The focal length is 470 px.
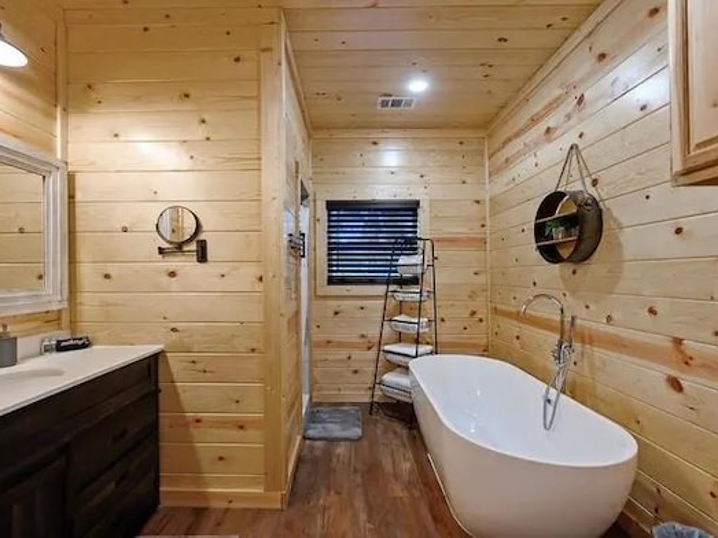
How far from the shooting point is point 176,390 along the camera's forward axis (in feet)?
8.39

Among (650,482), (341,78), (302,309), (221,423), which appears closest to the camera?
(650,482)

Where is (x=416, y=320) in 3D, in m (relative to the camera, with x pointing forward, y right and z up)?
(4.10, 0.50, -0.45)

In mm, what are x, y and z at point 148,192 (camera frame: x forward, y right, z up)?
(2566, -1165, 422)

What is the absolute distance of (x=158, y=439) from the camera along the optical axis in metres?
2.52

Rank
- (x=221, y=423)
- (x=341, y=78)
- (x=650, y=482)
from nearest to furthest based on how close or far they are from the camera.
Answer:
(x=650, y=482), (x=221, y=423), (x=341, y=78)

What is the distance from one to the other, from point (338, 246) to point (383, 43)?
203cm

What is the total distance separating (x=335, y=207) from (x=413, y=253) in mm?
858

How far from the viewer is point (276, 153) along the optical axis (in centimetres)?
254

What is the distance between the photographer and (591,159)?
2602 mm

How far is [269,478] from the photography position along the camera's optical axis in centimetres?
253

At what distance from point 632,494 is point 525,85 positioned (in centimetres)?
270

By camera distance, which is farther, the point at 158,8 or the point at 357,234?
the point at 357,234

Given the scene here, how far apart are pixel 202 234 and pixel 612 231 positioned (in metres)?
2.14

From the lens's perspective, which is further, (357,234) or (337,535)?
(357,234)

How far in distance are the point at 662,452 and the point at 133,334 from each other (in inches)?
104

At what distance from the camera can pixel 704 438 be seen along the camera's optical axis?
182cm

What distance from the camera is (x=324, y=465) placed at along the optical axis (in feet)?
10.1

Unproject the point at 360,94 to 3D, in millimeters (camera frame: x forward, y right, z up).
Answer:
(3592, 8, 1340)

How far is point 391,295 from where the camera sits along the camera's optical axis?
436 cm

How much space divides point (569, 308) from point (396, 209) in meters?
2.05

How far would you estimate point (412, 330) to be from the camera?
4.09 metres

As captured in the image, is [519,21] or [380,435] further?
[380,435]
